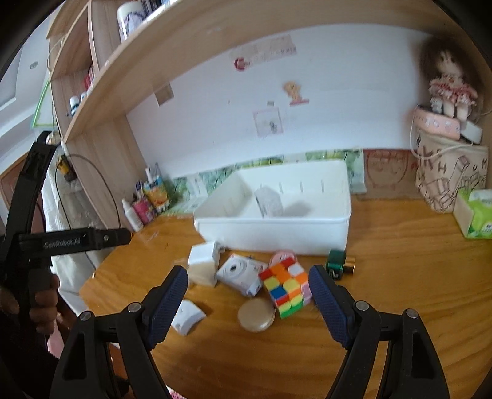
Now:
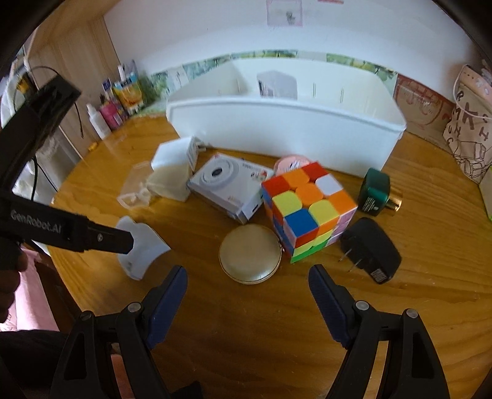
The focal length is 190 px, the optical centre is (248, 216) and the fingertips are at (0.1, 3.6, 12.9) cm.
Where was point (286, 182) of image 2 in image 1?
[271, 271]
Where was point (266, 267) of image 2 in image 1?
[266, 321]
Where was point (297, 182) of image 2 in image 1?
[277, 271]
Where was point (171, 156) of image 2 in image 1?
[201, 256]
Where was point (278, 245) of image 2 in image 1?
[273, 308]
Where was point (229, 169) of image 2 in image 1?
[240, 266]
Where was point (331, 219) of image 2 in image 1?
[294, 289]
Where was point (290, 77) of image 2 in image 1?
[276, 193]
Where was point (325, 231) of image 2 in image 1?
[295, 296]
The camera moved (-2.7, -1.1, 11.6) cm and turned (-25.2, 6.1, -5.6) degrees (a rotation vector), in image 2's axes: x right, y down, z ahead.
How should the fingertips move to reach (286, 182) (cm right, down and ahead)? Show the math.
Match in image 1: (271, 271)
Lens distortion: small
With the camera's turn undone = (271, 271) rotated by (25.2, -6.1, 5.6) degrees = (249, 187)
Disparity in x = 249 - 286 = -37 px
Pixels from centre = 249 - 248 = 1 px
Depth = (focal length * move right - pixels from centre * move ahead) / disparity = (190 * (-2.7) - 1 * 11.6) / (-37) = (-513 - 11.6) / (-37) = -524.6 / (-37) = 14.2 cm
Right of the camera = (x - centre x) * depth / focal length = (286 - 248) * 14.2 / 190 = 2.8 cm
Down from the camera = (y - centre y) * depth / focal length = (182 - 216) * 14.2 / 190 = -2.5 cm
Offset = (right, down, depth) - fingertips = (2.8, -2.5, 14.2) - (0.1, 3.6, 12.9) = (2.7, -6.1, 1.3) cm
Would the fingertips close on that exact spot? no
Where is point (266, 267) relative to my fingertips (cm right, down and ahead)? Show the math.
Match in image 1: (266, 321)
Lens distortion: too large to triangulate
Depth ≈ 14.6 cm
Right of the camera = (x - centre x) * depth / focal length = (266 - 248) * 14.6 / 190 = 1.4 cm
Down from the camera = (y - centre y) * depth / focal length = (267 - 216) * 14.6 / 190 = 3.9 cm
Offset = (right, down, depth) - fingertips = (1.4, 3.9, 14.6) - (0.1, 3.6, 12.9) = (1.3, 0.3, 1.7) cm
Would the fingertips close on that exact spot? no
